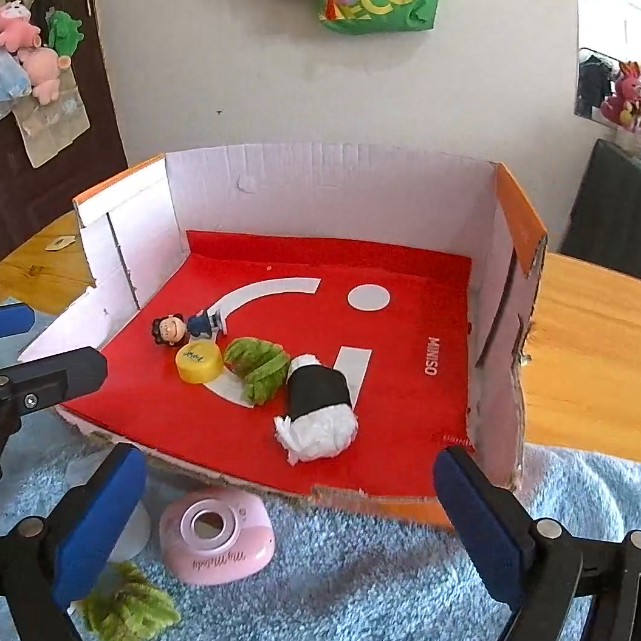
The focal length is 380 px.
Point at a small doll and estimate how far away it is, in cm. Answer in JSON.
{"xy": [169, 330], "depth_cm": 24.1}
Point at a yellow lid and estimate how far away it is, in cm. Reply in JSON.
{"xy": [200, 358], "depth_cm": 22.4}
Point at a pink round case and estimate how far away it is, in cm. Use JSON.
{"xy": [244, 544], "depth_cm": 13.6}
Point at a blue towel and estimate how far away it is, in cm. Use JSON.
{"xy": [369, 624], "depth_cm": 12.0}
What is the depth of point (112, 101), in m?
1.261
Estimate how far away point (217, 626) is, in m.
0.125
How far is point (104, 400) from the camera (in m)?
0.219
